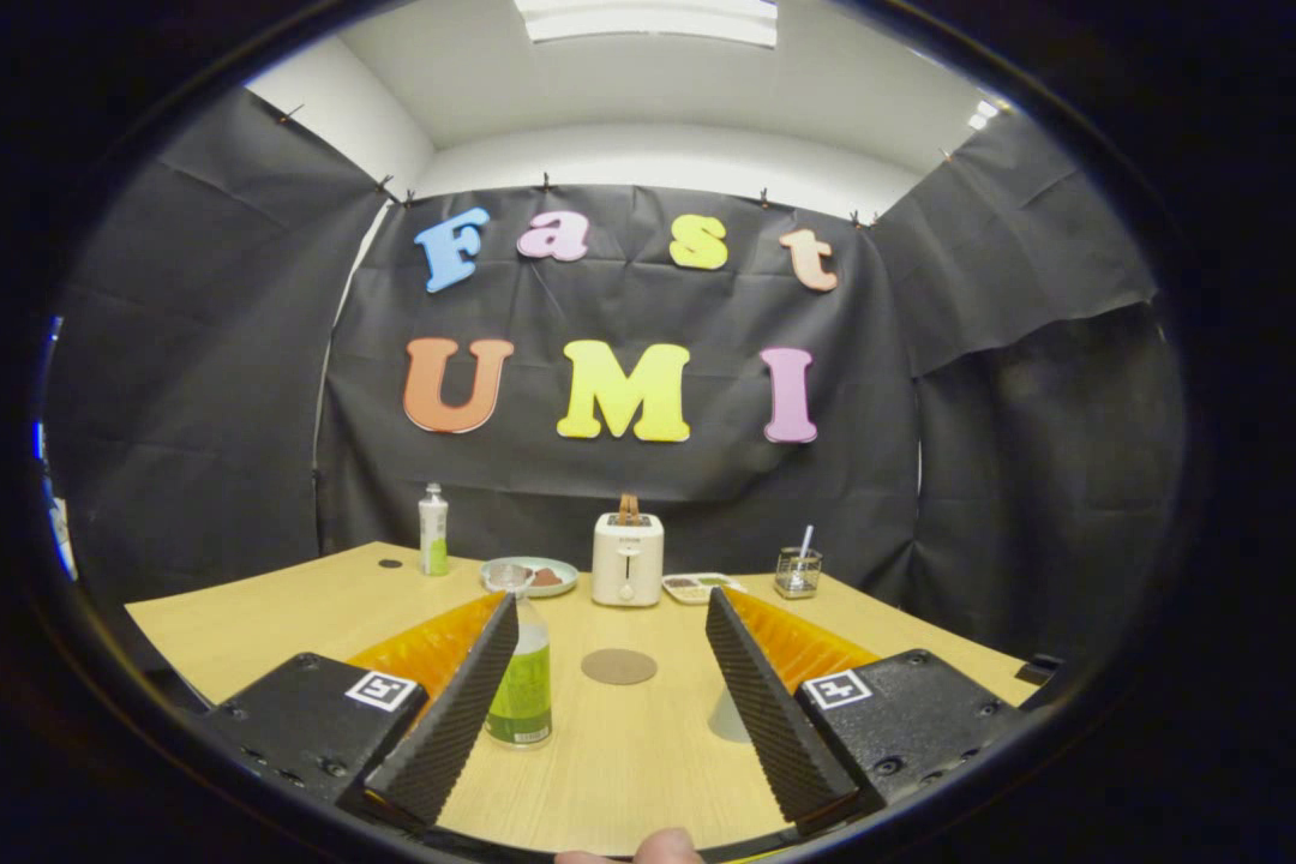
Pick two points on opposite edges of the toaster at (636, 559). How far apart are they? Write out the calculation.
Actual size ≈ 11.7 cm
Edges: (593, 558), (663, 561)
Size in pixels = sqrt((663 - 593)^2 + (561 - 558)^2) = 70 px
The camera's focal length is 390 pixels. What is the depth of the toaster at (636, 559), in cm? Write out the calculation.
Distance = focal length * actual size / size in pixels = 390 * 11.7 / 70 = 65.2 cm
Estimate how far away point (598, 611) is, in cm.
57.6
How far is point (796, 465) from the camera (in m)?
0.94
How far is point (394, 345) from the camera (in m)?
0.93
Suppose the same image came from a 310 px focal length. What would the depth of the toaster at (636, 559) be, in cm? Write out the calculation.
Distance = focal length * actual size / size in pixels = 310 * 11.7 / 70 = 51.8 cm
